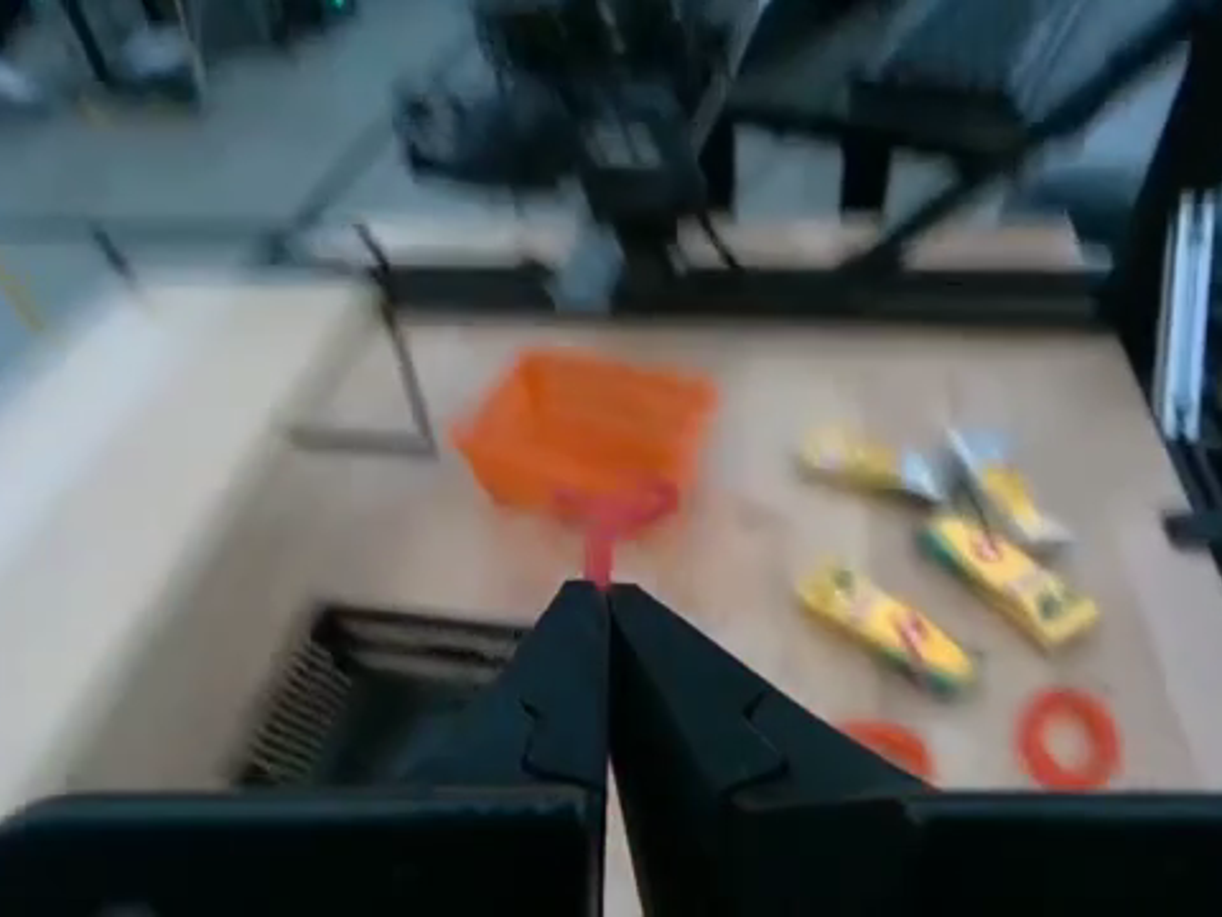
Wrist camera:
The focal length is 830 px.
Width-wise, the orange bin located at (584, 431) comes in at 153 millimetres.
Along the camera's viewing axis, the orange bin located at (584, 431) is 596 millimetres out.
